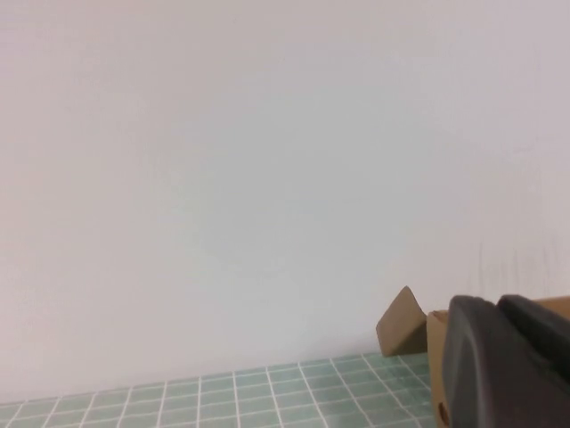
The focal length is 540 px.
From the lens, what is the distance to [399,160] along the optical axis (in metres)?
0.697

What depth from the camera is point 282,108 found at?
65.3cm

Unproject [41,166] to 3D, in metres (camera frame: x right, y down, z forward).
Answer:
(-0.272, -0.063, 0.614)

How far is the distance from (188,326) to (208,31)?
35.6cm

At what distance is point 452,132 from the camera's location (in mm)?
704

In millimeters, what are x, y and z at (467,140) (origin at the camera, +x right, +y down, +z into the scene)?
(243, -107, 710)

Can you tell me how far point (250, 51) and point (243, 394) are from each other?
401mm

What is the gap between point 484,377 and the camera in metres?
0.076

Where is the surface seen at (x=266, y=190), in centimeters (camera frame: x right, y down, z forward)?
(-1.8, -3.9, 66.7)

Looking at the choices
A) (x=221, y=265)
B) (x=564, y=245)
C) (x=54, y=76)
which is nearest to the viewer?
(x=54, y=76)

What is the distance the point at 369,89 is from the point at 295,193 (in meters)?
0.159

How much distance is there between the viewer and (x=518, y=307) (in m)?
0.104

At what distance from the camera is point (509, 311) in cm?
10.2

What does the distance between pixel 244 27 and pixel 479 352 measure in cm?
60.2

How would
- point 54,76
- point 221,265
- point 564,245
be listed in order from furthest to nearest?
1. point 564,245
2. point 221,265
3. point 54,76

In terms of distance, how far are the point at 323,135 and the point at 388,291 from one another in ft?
0.747

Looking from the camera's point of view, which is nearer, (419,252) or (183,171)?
(183,171)

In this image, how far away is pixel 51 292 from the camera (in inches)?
25.12

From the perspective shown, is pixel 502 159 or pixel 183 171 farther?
pixel 502 159

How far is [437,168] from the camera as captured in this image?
70.9cm

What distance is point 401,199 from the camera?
2.319 ft

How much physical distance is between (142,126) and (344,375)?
0.380m
